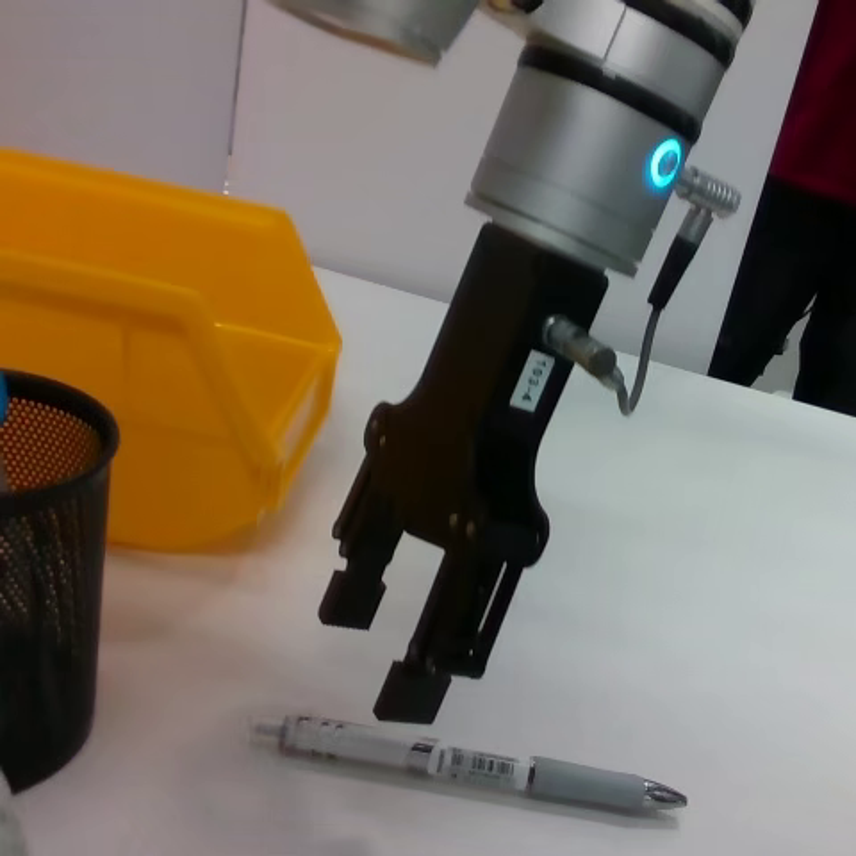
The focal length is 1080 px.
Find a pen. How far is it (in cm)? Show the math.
Pixel: (468, 764)
Endpoints: (253, 727), (687, 803)
Size in pixels = √((687 − 253)² + (803 − 727)²) = 441 px
Physical size ≈ 15.0 cm
Distance from the camera = focal length × physical size ÷ size in pixels = 1080 × 15.0 ÷ 441 = 36.7 cm
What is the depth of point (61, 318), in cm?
39.9
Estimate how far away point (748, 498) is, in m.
0.64
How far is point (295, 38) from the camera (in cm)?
81.7
